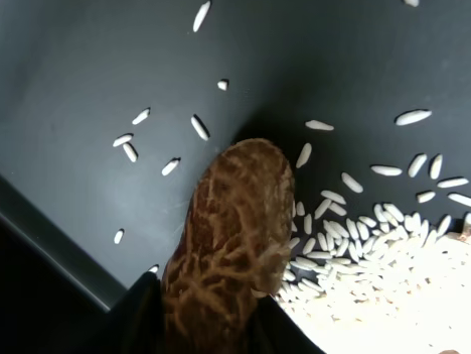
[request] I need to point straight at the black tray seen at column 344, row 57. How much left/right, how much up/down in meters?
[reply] right 0.034 meters; up 0.063 meters
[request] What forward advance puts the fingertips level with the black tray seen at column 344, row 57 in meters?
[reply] 0.006 meters
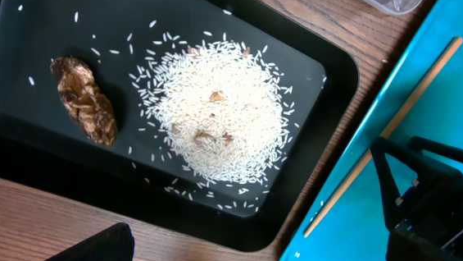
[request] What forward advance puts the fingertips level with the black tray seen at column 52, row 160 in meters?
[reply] 0.118 meters
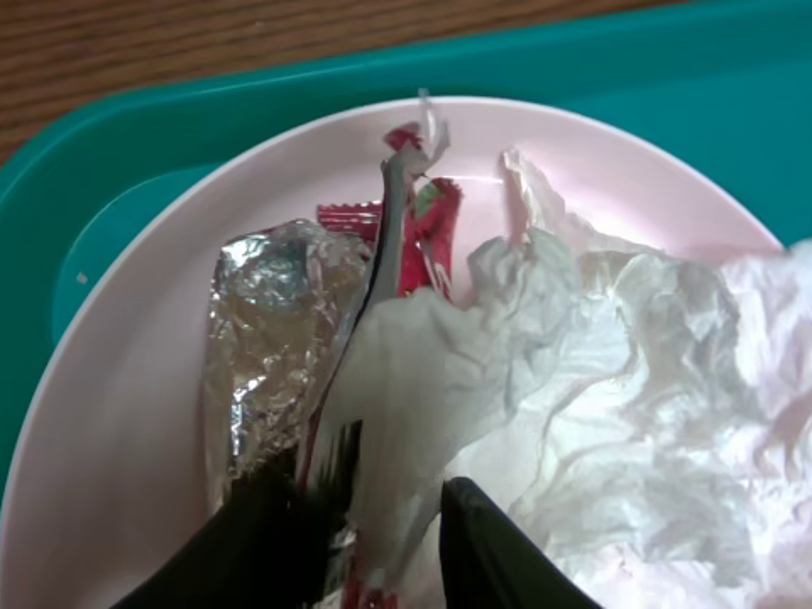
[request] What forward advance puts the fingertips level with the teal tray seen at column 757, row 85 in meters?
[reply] 0.095 meters
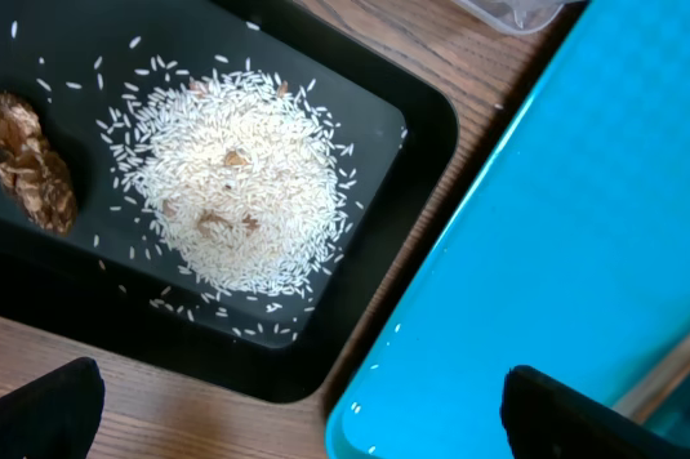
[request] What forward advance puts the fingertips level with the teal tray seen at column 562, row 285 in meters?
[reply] 0.171 meters
